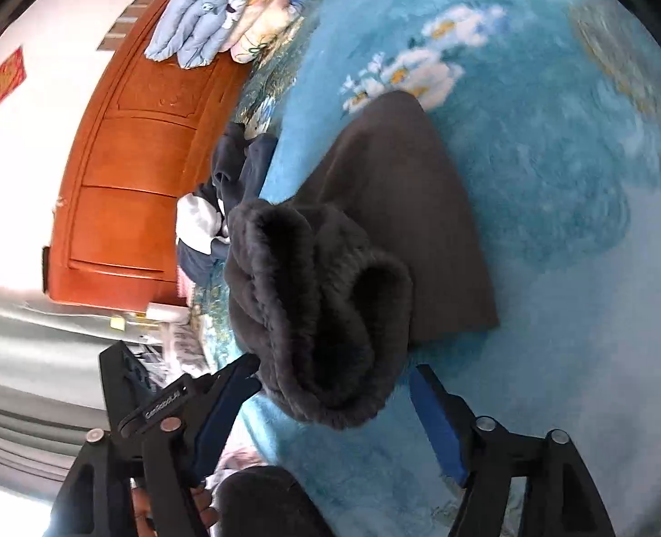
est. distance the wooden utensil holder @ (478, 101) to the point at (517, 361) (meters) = Wooden utensil holder not visible
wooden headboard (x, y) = (136, 174)
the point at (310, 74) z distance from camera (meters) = 0.42
